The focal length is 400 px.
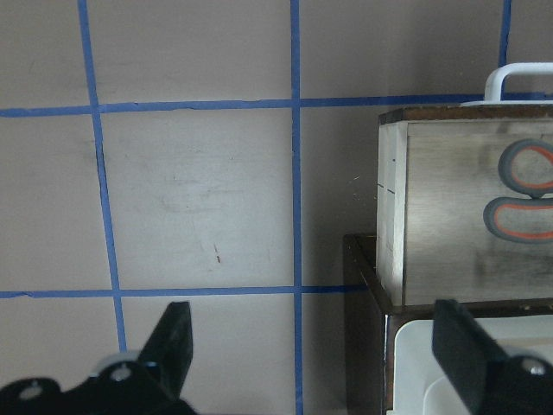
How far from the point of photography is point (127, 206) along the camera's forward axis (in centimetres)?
50.6

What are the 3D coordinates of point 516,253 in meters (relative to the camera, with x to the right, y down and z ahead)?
(0.220, 0.045, 0.381)

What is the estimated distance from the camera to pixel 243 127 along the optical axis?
484mm

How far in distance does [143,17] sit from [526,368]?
492 mm

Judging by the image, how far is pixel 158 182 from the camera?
49.9 cm

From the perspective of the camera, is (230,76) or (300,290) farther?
(300,290)

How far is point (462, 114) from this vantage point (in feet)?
0.969

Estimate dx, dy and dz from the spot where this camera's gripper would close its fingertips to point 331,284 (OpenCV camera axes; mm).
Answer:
(51, 64, 367)

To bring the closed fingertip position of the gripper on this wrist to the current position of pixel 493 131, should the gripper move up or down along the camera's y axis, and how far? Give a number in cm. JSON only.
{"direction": "up", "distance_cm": 10.5}

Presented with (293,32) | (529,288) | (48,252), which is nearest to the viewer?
(529,288)

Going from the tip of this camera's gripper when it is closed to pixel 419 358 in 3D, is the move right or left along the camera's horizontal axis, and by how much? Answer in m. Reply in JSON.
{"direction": "right", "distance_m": 0.090}

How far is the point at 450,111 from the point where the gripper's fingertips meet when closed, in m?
0.205

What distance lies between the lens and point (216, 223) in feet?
1.673

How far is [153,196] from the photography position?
503mm

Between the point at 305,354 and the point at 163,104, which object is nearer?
the point at 163,104

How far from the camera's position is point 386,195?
0.357 m

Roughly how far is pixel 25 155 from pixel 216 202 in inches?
9.44

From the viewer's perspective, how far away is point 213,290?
1.736 feet

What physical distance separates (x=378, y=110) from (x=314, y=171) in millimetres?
104

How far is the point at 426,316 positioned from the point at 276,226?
0.797ft

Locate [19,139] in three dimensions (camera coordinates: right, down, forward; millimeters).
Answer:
(-321, -81, 489)

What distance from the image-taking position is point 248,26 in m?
0.460

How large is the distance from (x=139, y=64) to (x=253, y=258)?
0.270 m

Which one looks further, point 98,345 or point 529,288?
point 98,345

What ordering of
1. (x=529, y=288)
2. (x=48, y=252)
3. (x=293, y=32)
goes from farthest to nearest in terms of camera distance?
(x=48, y=252) > (x=293, y=32) > (x=529, y=288)

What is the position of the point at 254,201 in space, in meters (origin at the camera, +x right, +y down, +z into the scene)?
(-0.036, -0.005, 0.504)

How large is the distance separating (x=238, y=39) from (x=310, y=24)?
8.3 centimetres
